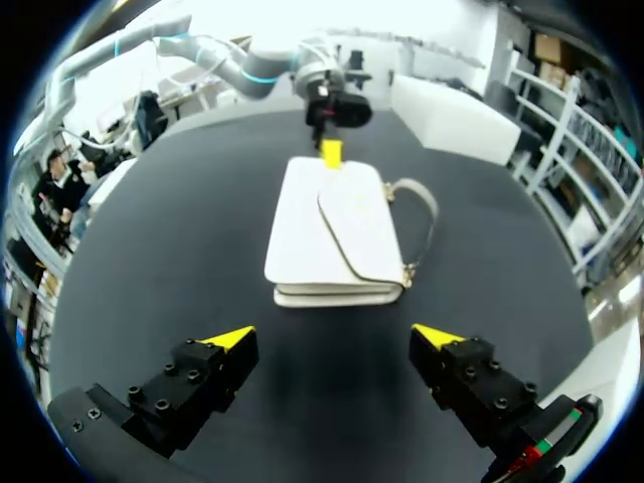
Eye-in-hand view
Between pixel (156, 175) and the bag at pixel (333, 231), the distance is 21.0 in.
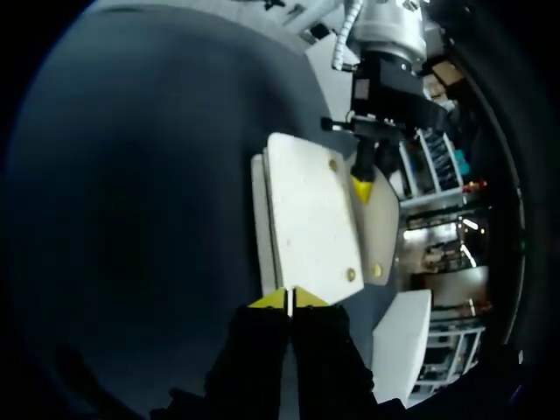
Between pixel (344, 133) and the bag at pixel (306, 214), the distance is 16.2 in.
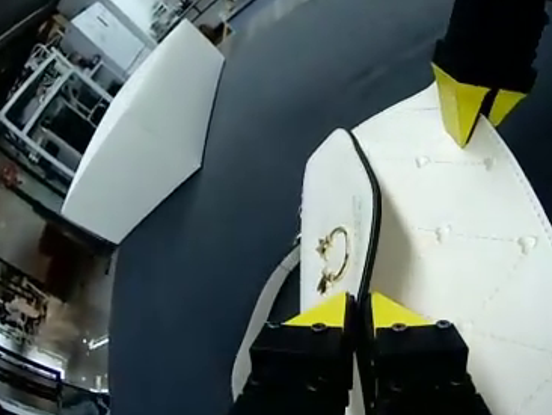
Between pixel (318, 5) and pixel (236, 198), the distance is 16.5 in.
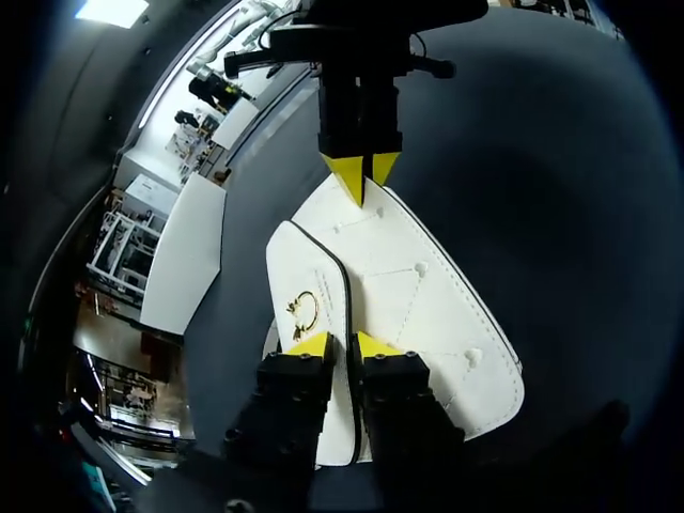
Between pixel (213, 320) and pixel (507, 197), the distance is 19.1 in.
